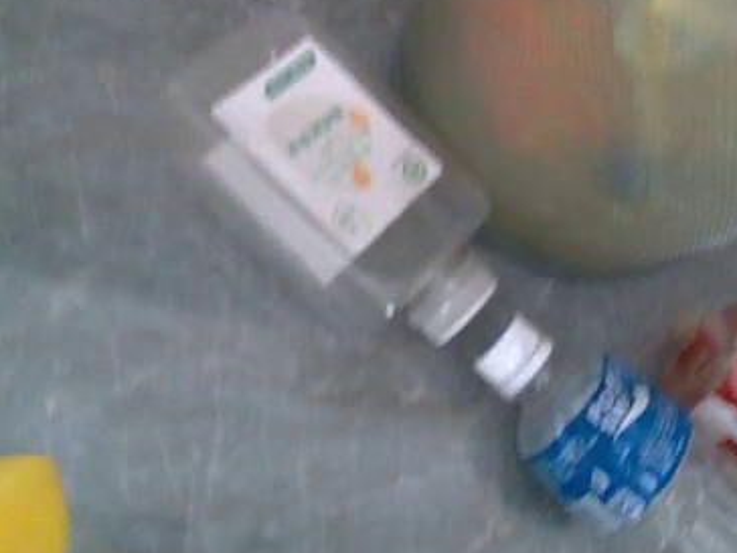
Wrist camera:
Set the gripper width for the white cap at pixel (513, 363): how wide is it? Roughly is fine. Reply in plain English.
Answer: The white cap at pixel (513, 363) measures 3 centimetres across.
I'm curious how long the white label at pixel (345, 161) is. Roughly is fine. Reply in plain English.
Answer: The overall length of the white label at pixel (345, 161) works out to 9 centimetres.
